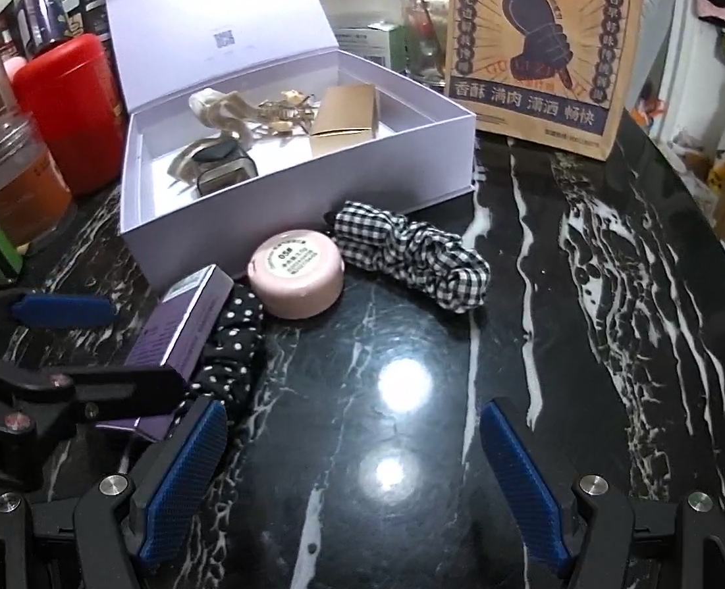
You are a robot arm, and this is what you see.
what depth is point (621,195) at
Report lengths in centimetres. Answer in JSON.
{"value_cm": 26.4}
Please identify which of point (502,31) and point (310,329) is nearest the camera. Answer in JSON.
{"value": "point (310,329)"}
Do you think point (336,2) or point (581,97) is closer to the camera? Answer in JSON.
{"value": "point (581,97)"}
